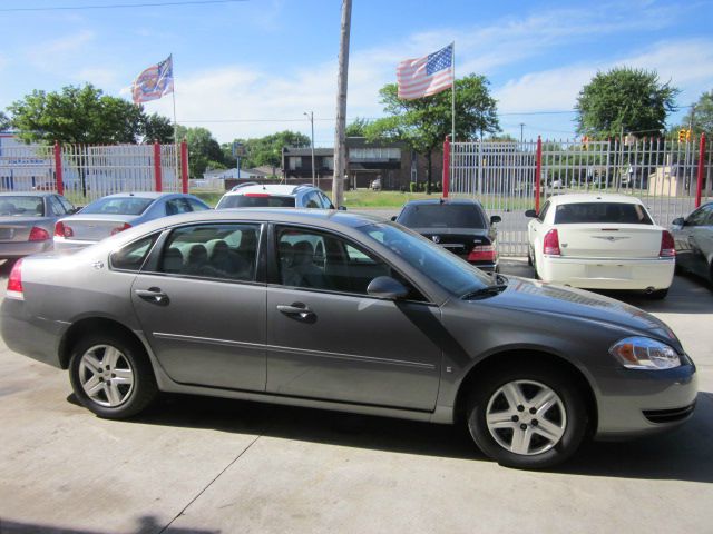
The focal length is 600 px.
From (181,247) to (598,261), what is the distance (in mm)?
5898

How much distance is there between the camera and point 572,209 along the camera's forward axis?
907 centimetres

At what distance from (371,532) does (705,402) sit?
10.8 feet

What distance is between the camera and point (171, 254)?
4312mm

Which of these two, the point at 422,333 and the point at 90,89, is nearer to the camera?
the point at 422,333

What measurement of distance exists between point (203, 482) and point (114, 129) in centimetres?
4106

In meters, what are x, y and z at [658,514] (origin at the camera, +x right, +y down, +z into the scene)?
(1.60, 1.31, 3.18)

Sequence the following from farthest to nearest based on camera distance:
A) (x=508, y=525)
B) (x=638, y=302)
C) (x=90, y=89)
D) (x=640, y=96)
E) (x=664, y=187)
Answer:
(x=640, y=96) > (x=90, y=89) > (x=664, y=187) > (x=638, y=302) > (x=508, y=525)

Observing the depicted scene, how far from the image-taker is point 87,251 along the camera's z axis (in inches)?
179

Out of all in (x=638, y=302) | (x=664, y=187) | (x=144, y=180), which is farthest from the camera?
(x=144, y=180)

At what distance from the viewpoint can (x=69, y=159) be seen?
17656 millimetres

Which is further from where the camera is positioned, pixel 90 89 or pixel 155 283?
pixel 90 89

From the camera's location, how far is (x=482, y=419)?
3.67 m

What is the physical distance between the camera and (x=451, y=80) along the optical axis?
1786cm

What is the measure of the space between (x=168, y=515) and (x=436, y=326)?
1.82 metres

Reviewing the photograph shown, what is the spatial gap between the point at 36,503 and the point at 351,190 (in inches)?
2740

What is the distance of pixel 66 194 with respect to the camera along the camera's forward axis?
18.2 m

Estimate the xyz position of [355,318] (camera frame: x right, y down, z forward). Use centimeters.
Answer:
(0, 33, 378)

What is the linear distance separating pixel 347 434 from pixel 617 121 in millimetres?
49723

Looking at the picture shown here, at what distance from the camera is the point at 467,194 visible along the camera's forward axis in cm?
1417

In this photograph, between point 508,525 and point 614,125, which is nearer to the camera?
point 508,525

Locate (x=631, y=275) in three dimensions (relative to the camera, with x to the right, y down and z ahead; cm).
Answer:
(368, 11, 807)

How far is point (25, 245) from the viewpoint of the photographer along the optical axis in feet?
35.0
